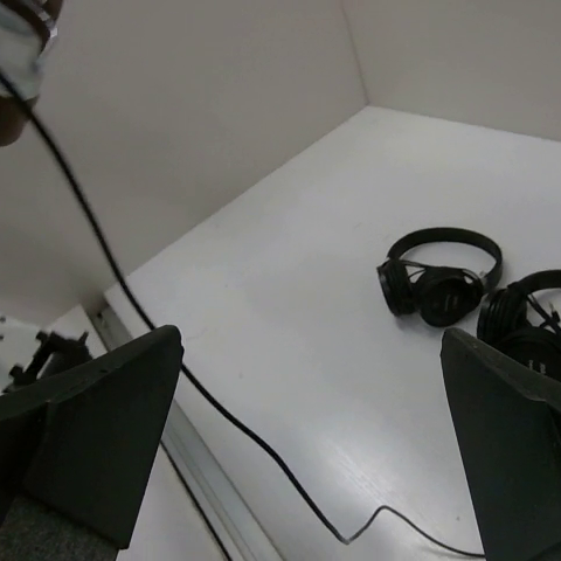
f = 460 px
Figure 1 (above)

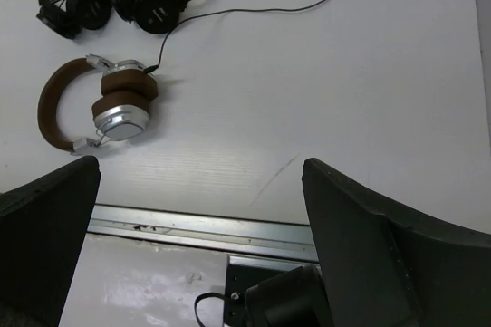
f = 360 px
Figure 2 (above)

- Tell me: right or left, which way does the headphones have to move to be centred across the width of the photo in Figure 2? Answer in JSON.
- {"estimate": "right"}
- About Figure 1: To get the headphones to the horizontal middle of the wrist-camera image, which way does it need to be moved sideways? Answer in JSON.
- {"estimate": "left"}
